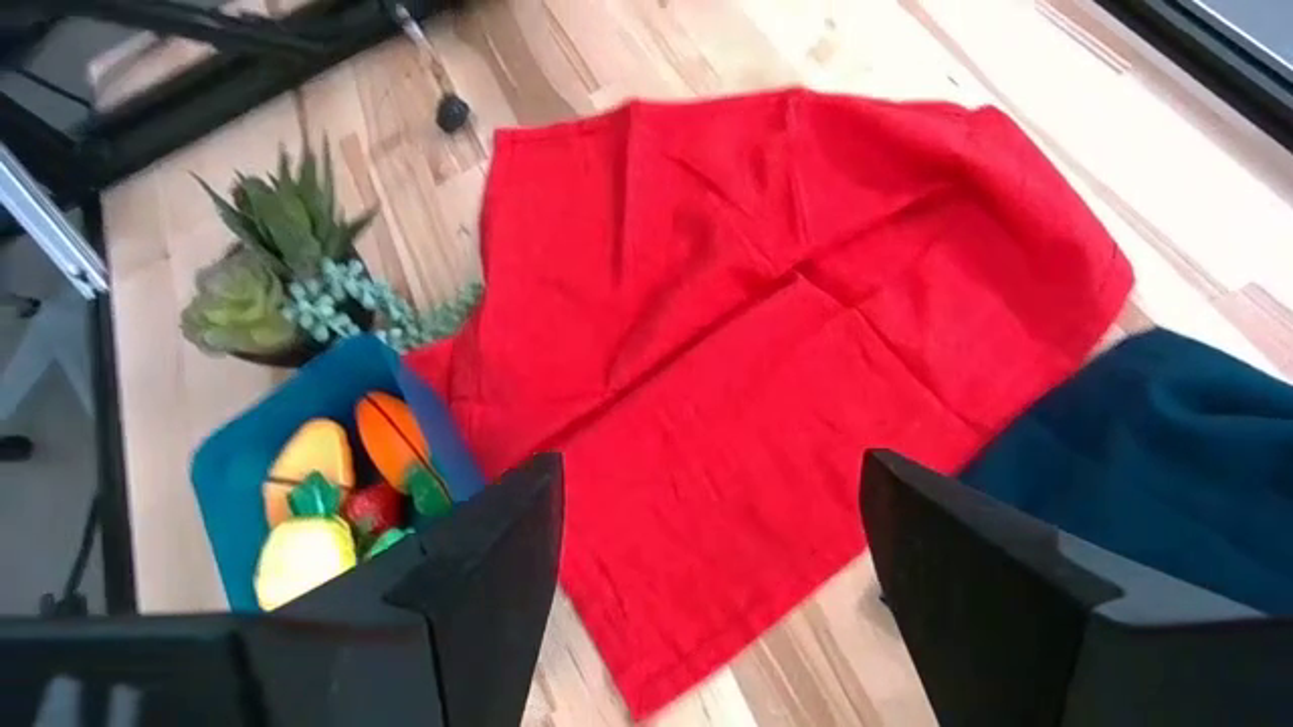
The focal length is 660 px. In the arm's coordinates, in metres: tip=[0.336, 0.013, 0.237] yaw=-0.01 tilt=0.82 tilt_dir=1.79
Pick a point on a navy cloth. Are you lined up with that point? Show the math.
Navy cloth: pixel (1142, 461)
Going straight down, the gripper lands at: (794, 602)
Offset right in the image ≈ 0.164 m
Offset up in the image ≈ 0.057 m
Image right, in the arm's axes = (cos(yaw), sin(yaw)) = (cos(-0.01), sin(-0.01)) = (1.000, -0.010)
Image up, in the arm's axes = (-sin(yaw), cos(yaw)) = (0.010, 1.000)
Move = offset right * image right + offset up * image up = 0.164 * (1.000, -0.010) + 0.057 * (0.010, 1.000) = (0.165, 0.055) m
Target = tip + move = (0.336, 0.013) + (0.165, 0.055) = (0.501, 0.068) m
Distance to move = sqrt(0.165^2 + 0.055^2) = 0.174 m
Lined up (within 0.02 m)? 0.174 >= 0.02, so no
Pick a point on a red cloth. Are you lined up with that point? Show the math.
Red cloth: pixel (805, 273)
Going straight down, the gripper lands at: (794, 602)
Offset right in the image ≈ 0.021 m
Offset up in the image ≈ 0.182 m
Image right, in the arm's axes = (cos(yaw), sin(yaw)) = (cos(-0.01), sin(-0.01)) = (1.000, -0.010)
Image up, in the arm's axes = (-sin(yaw), cos(yaw)) = (0.010, 1.000)
Move = offset right * image right + offset up * image up = 0.021 * (1.000, -0.010) + 0.182 * (0.010, 1.000) = (0.023, 0.182) m
Target = tip + move = (0.336, 0.013) + (0.023, 0.182) = (0.359, 0.195) m
Distance to move = sqrt(0.023^2 + 0.182^2) = 0.183 m
Lined up (within 0.02 m)? 0.183 >= 0.02, so no
